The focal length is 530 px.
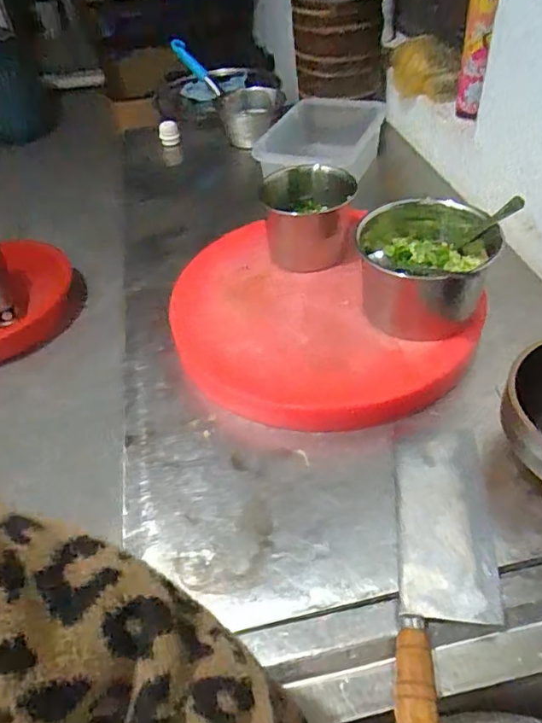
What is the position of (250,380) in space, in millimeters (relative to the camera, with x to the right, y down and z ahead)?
(-24, 22, 605)

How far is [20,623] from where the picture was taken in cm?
18.3

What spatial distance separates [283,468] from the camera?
0.56 meters

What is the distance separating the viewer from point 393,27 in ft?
3.65

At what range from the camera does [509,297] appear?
69.9 centimetres

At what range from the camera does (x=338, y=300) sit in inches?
26.50

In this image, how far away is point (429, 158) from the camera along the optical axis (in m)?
0.93

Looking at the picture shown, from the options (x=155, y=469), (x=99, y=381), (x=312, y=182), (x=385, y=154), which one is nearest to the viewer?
(x=155, y=469)

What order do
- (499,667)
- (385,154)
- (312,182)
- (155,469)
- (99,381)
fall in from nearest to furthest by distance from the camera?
(499,667) < (155,469) < (312,182) < (385,154) < (99,381)

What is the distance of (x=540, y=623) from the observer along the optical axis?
443mm

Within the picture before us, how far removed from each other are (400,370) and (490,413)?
11.4 cm

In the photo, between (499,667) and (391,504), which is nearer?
(499,667)

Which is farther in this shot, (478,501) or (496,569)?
(478,501)

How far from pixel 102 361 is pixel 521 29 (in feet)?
4.71

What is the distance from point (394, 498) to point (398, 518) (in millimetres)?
21

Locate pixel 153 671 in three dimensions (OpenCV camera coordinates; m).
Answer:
(-0.047, 0.124, 0.210)

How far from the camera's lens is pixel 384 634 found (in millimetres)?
442

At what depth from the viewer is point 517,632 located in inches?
17.38

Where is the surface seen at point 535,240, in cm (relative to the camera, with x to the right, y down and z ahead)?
(37.3, -17.1, 74.0)

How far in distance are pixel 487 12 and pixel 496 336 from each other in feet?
1.54

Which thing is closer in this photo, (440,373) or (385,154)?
(440,373)

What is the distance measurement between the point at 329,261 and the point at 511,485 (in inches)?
14.44

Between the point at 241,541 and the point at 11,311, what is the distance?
66.49 inches
